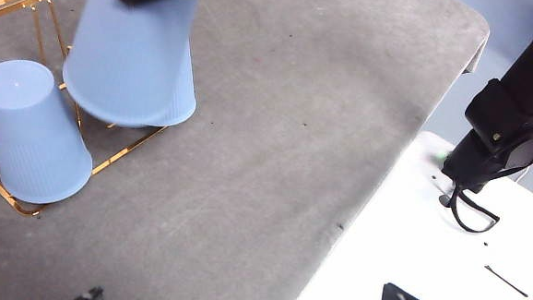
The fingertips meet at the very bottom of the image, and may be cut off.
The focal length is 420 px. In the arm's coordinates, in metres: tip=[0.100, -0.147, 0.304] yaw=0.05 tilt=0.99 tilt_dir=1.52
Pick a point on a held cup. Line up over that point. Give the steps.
Held cup: pixel (128, 53)
Spot straight below the gripper: below the picture
Error right in the picture ≈ -0.080 m
Error up in the picture ≈ 0.249 m
Picture right, in the arm's axes = (cos(yaw), sin(yaw)) = (cos(0.05), sin(0.05)) = (0.999, 0.050)
Picture up, in the arm's axes = (-sin(yaw), cos(yaw)) = (-0.050, 0.999)
Move = error right × picture right + error up × picture up = -0.080 × (0.999, 0.050) + 0.249 × (-0.050, 0.999) = (-0.092, 0.245) m
New position = tip + move = (0.100, -0.147) + (-0.092, 0.245) = (0.008, 0.098) m
Distance to move = √((-0.092)² + 0.245²) = 0.262 m
Lined up to begin with (within 0.02 m)? 0.262 ≥ 0.02, so no
